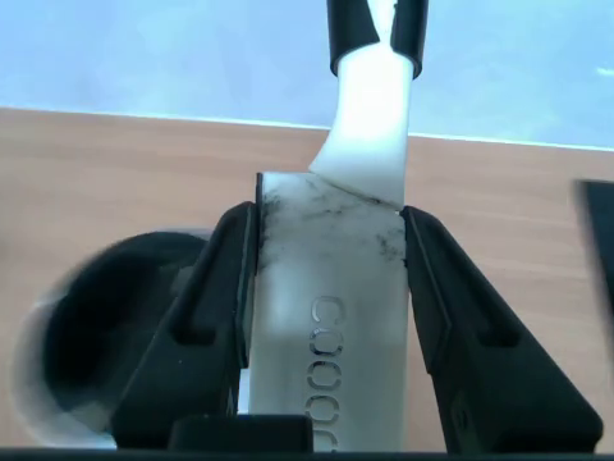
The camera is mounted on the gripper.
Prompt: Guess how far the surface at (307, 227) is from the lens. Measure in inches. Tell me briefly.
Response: Depth: 4.8 inches.

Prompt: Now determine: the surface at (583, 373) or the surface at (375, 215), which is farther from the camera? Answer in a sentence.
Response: The more distant is the surface at (583, 373).

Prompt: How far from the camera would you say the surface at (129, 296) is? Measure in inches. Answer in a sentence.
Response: The surface at (129, 296) sits about 10.8 inches away.

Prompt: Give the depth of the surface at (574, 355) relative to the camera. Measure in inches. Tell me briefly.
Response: Somewhere near 15.8 inches.

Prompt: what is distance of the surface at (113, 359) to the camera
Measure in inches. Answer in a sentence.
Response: The camera is 9.9 inches from the surface at (113, 359).

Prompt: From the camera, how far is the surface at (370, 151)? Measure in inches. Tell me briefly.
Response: Close to 5.0 inches.

